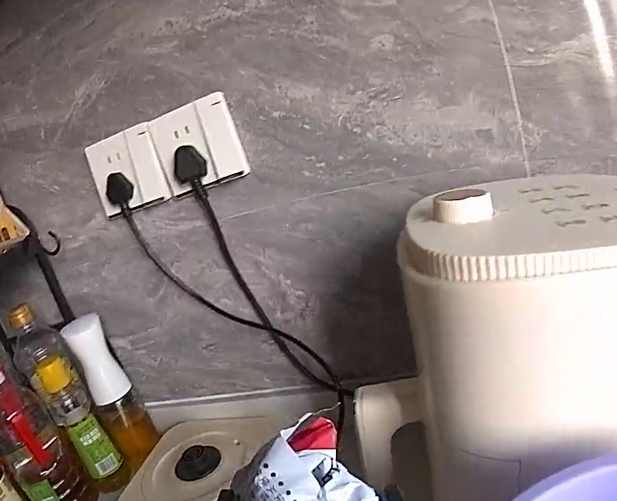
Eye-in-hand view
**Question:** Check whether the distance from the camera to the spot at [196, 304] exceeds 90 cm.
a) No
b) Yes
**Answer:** a

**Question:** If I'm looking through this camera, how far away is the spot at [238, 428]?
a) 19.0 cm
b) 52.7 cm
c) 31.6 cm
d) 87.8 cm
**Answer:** b

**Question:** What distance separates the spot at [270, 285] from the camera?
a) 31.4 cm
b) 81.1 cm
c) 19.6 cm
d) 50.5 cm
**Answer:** d

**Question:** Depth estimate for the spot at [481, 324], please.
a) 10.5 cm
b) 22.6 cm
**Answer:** b

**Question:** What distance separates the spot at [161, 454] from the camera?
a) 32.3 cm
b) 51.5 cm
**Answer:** b

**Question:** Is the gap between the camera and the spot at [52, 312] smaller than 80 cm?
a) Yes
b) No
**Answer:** a

